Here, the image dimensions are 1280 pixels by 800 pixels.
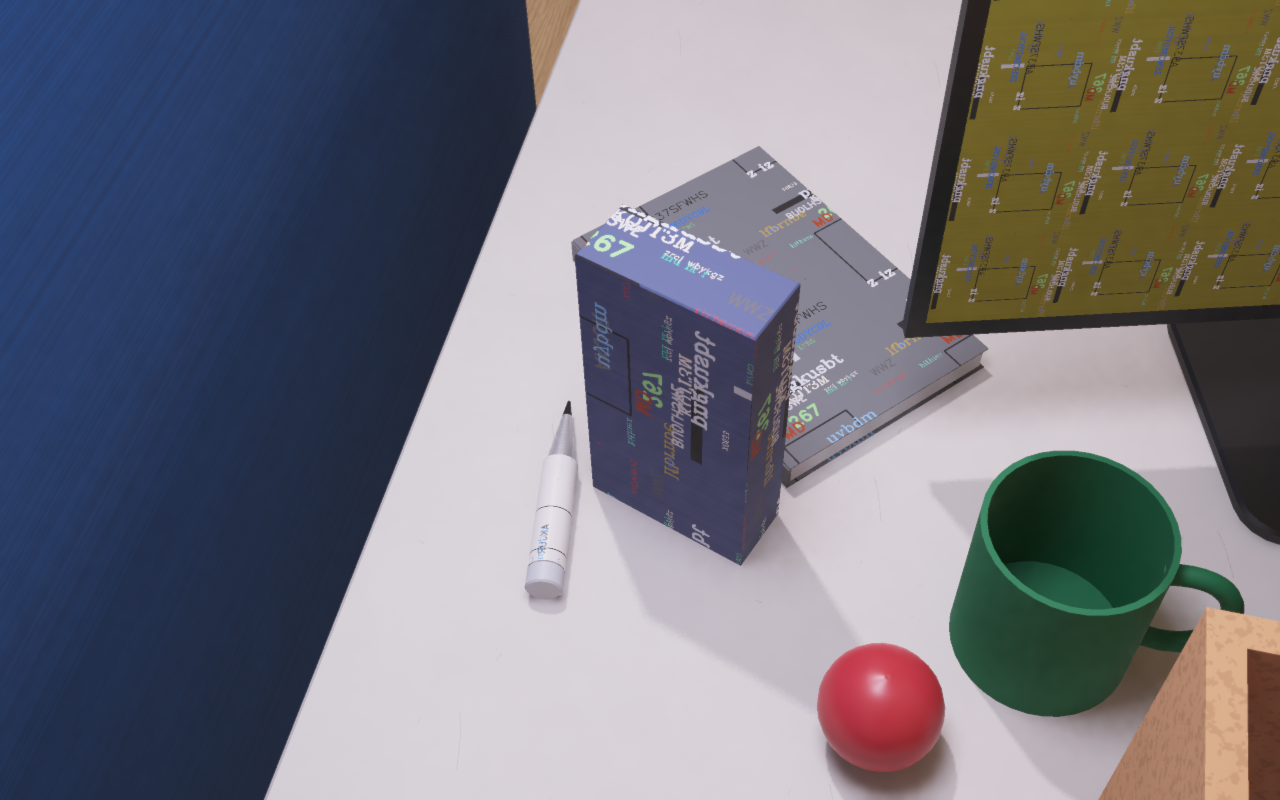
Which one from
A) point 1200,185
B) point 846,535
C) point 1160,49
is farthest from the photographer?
point 846,535

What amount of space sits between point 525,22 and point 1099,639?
0.89m

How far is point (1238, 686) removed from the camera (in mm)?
442

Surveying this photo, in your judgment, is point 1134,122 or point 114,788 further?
point 114,788

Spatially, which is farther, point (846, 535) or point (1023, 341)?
point (1023, 341)

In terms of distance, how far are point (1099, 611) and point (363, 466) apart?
2.028 feet

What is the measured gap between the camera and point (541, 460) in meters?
0.77

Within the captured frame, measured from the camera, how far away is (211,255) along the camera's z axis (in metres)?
0.78

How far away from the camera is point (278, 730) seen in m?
0.99

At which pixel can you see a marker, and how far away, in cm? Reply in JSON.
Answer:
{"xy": [553, 514], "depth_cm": 72.8}

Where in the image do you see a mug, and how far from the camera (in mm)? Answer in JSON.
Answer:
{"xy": [1073, 559], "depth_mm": 711}

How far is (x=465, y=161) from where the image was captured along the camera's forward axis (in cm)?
120.9

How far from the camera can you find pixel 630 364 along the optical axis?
2.159 ft

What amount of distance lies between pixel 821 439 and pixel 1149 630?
187 millimetres

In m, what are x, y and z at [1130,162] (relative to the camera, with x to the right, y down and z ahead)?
(0.212, -0.103, 0.624)

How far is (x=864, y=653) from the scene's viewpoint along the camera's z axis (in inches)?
25.19

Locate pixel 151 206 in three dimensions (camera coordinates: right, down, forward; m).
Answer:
(-0.239, -0.095, 0.706)

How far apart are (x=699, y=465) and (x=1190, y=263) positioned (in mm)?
249

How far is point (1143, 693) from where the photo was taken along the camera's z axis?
681 mm
